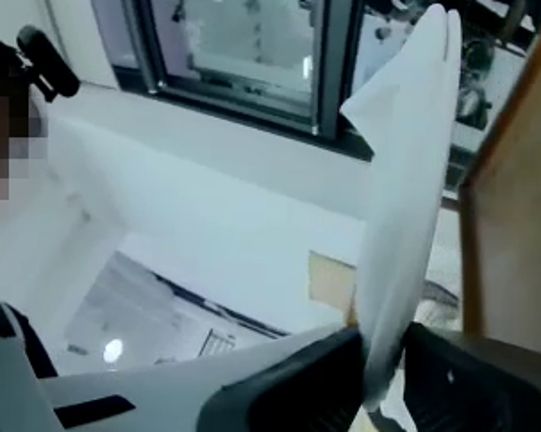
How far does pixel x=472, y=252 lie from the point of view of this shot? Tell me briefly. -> Pixel x=472, y=252 sits about 26 cm away.
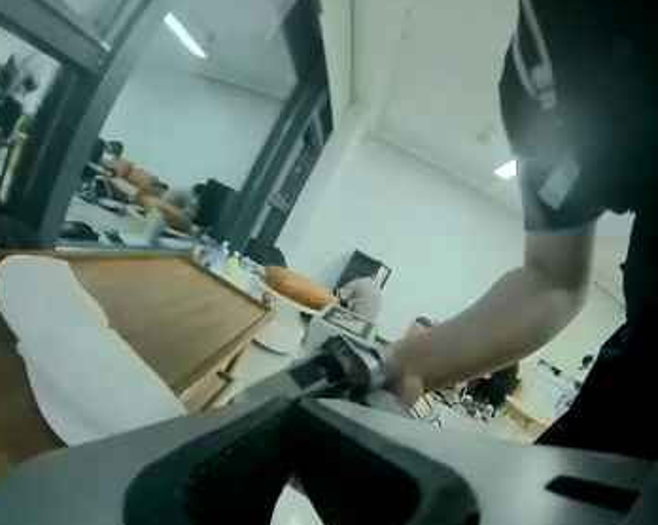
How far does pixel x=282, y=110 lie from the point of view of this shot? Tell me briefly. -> Pixel x=282, y=110 sits about 225 cm away.
